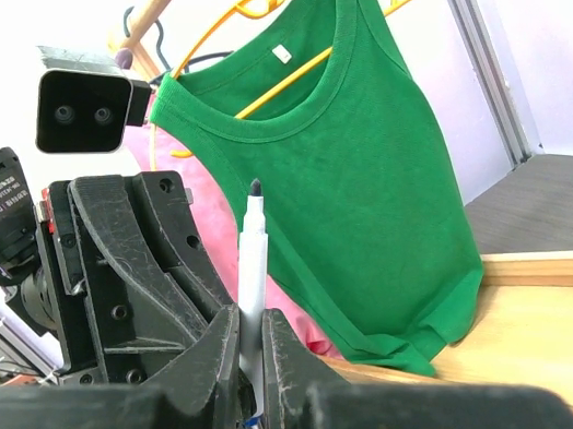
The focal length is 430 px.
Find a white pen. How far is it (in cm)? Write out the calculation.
Pixel: (253, 237)
Opposite edges: (249, 380), (255, 180)
Apparent size = √((255 − 249)² + (380 − 180)²) = 200 px
True size ≈ 6.7 cm
Distance = focal length × true size / apparent size = 430 × 6.7 / 200 = 14.4 cm
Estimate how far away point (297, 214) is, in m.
0.48
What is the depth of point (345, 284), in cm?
53.4
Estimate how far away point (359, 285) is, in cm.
53.9
